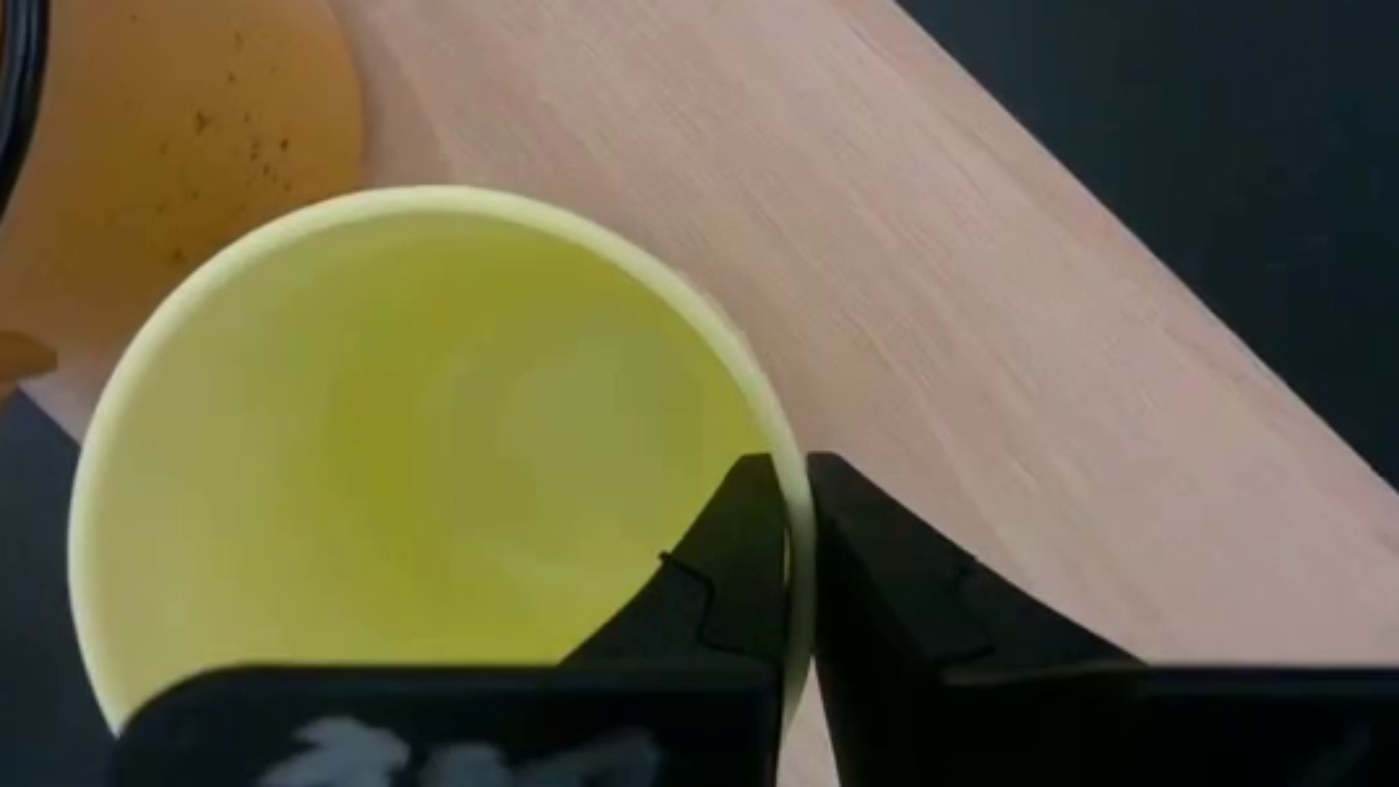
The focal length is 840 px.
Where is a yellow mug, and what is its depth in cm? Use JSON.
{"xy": [433, 410], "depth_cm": 14.2}
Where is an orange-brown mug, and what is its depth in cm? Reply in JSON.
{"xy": [115, 115], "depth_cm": 10.9}
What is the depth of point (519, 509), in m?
0.149
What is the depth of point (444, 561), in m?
0.144
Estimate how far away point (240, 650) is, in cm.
11.2
